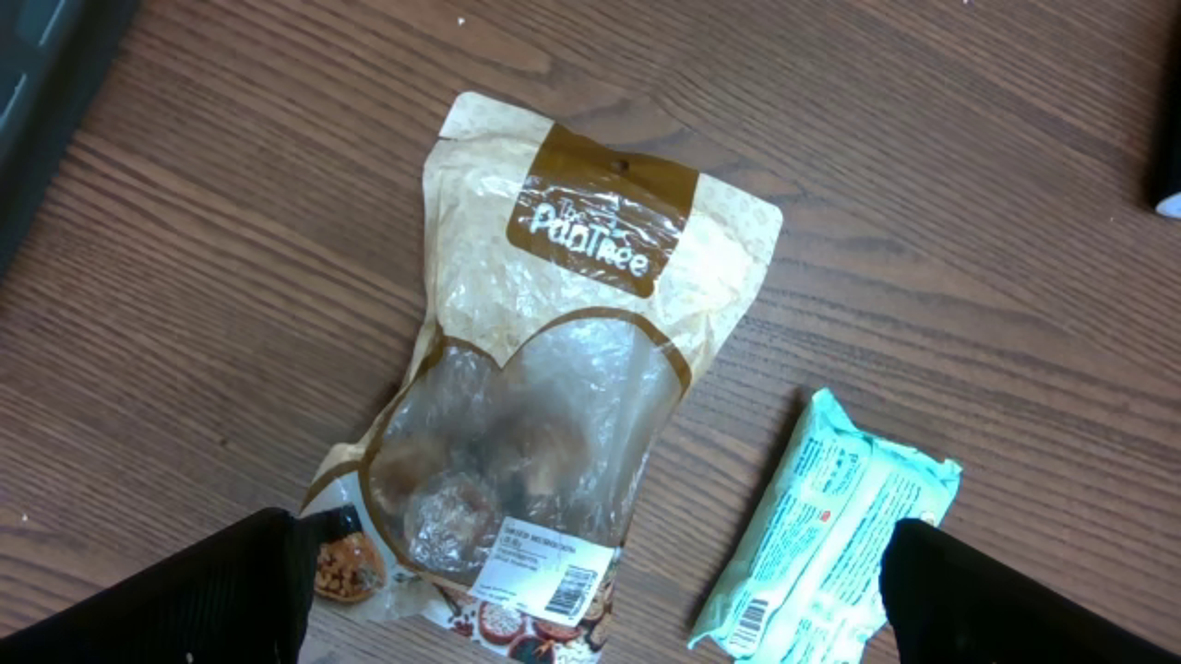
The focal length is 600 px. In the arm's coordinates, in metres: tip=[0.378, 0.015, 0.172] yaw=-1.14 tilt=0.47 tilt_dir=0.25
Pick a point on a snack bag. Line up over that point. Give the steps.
Snack bag: pixel (600, 249)
Spot straight below the gripper: (556, 419)
Gap right in the picture: about 0.018 m
Gap up in the picture: about 0.070 m
Picture right, in the arm's axes = (cos(yaw), sin(yaw)) = (cos(-1.14), sin(-1.14)) = (0.418, -0.909)
Picture up, in the arm's axes = (-sin(yaw), cos(yaw)) = (0.909, 0.418)
Move = gap right * picture right + gap up * picture up = 0.018 * (0.418, -0.909) + 0.070 * (0.909, 0.418) = (0.071, 0.013) m
New position = tip + move = (0.378, 0.015) + (0.071, 0.013) = (0.449, 0.028) m
Length of the move = sqrt(0.071^2 + 0.013^2) = 0.072 m
Already lined up (within 0.02 m)? 0.072 >= 0.02, so no
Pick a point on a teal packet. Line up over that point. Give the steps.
Teal packet: pixel (794, 611)
Spot straight below the gripper: (556, 419)
Gap right in the picture: about 0.107 m
Gap up in the picture: about -0.086 m
Picture right, in the arm's axes = (cos(yaw), sin(yaw)) = (cos(-1.14), sin(-1.14)) = (0.418, -0.909)
Picture up, in the arm's axes = (-sin(yaw), cos(yaw)) = (0.909, 0.418)
Move = gap right * picture right + gap up * picture up = 0.107 * (0.418, -0.909) + (-0.086) * (0.909, 0.418) = (-0.033, -0.133) m
New position = tip + move = (0.378, 0.015) + (-0.033, -0.133) = (0.345, -0.118) m
Length of the move = sqrt((-0.033)^2 + (-0.133)^2) = 0.137 m
Already lined up (within 0.02 m)? 0.137 >= 0.02, so no
